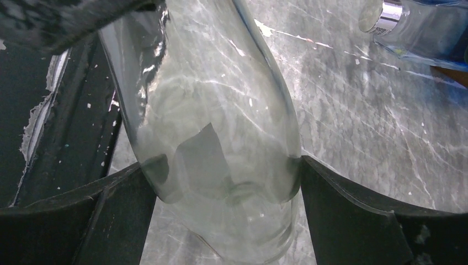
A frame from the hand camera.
[request] In an image editor, if I drag the gripper horizontally until it overlaps the silver cap at (x=376, y=17), which direction, left or right, do I drag?
[reply] right
[request] From the camera's perspective, should a hand pushing the blue bottle at (x=418, y=27) sideways away from the gripper start on its left or right side?
[reply] left
